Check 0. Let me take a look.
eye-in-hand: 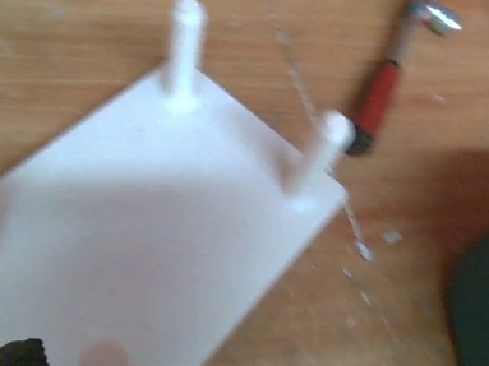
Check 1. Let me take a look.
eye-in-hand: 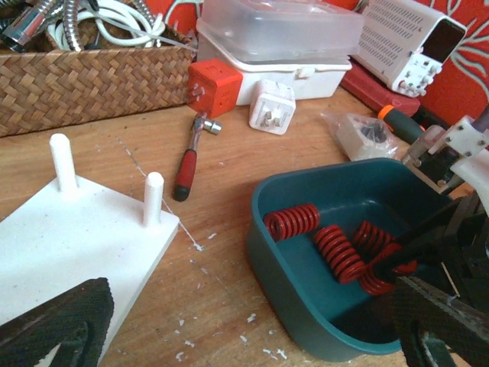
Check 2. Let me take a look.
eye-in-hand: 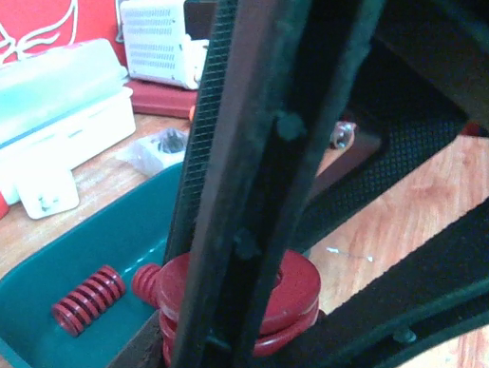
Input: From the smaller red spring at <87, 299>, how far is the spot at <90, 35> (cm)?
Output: About 60.9 cm.
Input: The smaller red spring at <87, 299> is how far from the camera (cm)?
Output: About 28.1 cm.
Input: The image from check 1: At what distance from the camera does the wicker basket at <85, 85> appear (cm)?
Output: About 31.5 cm.
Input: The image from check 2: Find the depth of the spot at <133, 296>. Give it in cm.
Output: About 30.7 cm.
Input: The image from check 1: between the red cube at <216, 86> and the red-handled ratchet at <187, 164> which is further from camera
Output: The red cube.
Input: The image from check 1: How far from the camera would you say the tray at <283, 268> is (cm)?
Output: About 20.8 cm.
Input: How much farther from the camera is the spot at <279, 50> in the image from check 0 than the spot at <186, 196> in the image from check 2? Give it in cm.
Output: 23.4 cm.
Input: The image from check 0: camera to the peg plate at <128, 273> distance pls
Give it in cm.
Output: About 21.3 cm.
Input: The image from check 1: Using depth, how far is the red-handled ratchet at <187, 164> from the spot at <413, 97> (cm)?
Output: About 52.9 cm.
